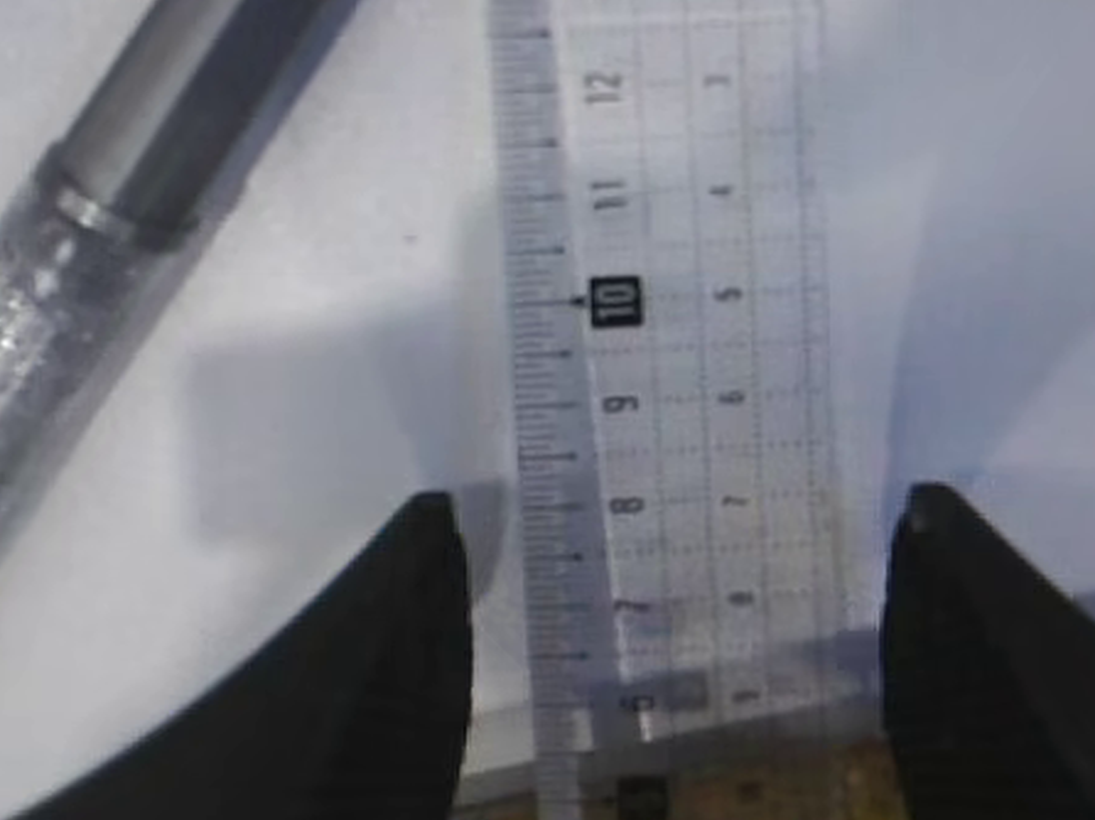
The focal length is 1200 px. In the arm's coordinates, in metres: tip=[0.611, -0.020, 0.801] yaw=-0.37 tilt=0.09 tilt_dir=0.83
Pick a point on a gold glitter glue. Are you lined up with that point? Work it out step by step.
Gold glitter glue: at (877, 806)
Spot straight below the gripper: (671, 499)
Error right in the picture ≈ 0.021 m
Error up in the picture ≈ -0.028 m
Picture right, in the arm's axes = (cos(yaw), sin(yaw)) = (cos(-0.37), sin(-0.37)) = (0.932, -0.362)
Picture up, in the arm's axes = (-sin(yaw), cos(yaw)) = (0.362, 0.932)
Move = error right * picture right + error up * picture up = 0.021 * (0.932, -0.362) + (-0.028) * (0.362, 0.932) = (0.009, -0.034) m
Goal = tip + move = (0.611, -0.020) + (0.009, -0.034) = (0.620, -0.054) m
Length of the move = sqrt(0.009^2 + (-0.034)^2) = 0.035 m
Lined up (within 0.02 m)? 0.035 >= 0.02, so no
